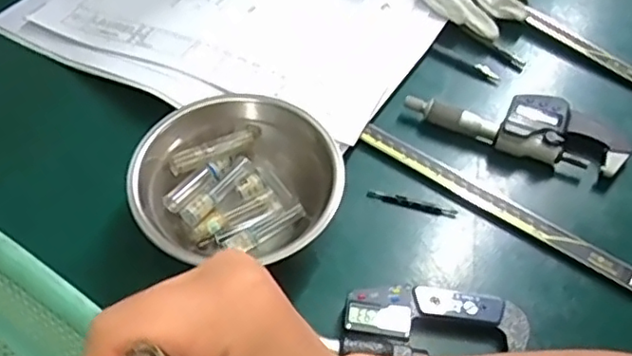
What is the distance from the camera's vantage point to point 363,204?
423mm

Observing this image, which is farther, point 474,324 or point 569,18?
point 569,18

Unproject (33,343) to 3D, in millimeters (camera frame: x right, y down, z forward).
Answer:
(-160, 93, 352)

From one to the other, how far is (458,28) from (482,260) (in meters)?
0.200

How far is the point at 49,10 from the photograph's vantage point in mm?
508

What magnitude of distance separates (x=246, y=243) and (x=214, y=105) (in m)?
0.096

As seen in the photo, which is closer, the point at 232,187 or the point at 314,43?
the point at 232,187

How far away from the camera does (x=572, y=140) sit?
45.5cm

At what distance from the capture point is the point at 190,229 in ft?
1.312

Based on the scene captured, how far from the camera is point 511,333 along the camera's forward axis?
364mm

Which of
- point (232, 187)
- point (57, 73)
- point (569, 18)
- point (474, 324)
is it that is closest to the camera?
point (474, 324)

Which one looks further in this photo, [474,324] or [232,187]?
[232,187]

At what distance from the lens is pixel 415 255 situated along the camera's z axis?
16.05 inches

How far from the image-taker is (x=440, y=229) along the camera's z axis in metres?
0.417

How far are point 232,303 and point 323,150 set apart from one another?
0.766 feet

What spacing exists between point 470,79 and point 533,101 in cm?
5.9

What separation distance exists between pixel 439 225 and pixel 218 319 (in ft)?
0.883

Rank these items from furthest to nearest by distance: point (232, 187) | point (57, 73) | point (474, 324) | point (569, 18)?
point (569, 18) > point (57, 73) > point (232, 187) > point (474, 324)

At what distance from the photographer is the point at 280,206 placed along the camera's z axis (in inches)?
16.47

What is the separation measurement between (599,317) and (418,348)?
0.392ft

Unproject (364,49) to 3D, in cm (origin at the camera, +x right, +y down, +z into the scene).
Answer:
(3.9, -10.1, 49.3)

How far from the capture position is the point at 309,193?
16.14 inches

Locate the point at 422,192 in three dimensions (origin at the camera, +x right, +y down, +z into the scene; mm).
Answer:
(73, 10, 428)
